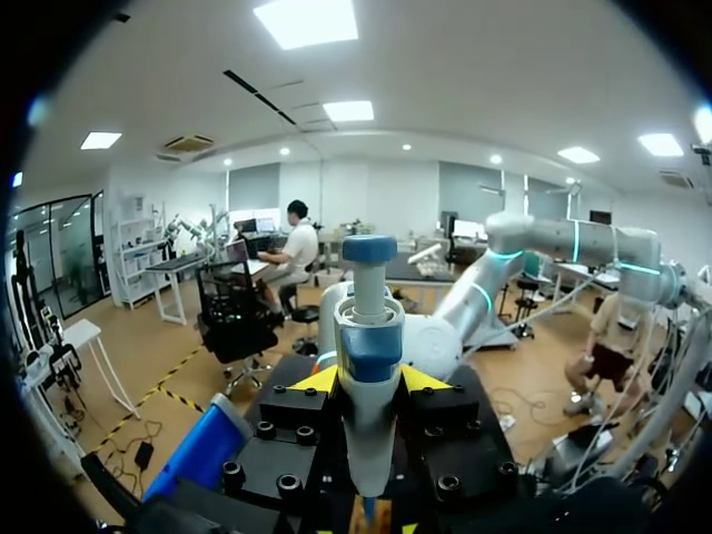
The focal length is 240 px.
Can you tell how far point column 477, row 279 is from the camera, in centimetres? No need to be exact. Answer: 48cm
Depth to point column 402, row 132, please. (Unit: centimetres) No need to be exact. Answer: 315cm
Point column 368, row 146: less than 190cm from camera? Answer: no
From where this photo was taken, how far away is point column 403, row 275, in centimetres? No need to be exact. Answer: 190cm
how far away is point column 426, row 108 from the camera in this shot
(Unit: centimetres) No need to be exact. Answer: 232cm
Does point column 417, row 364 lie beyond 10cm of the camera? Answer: yes
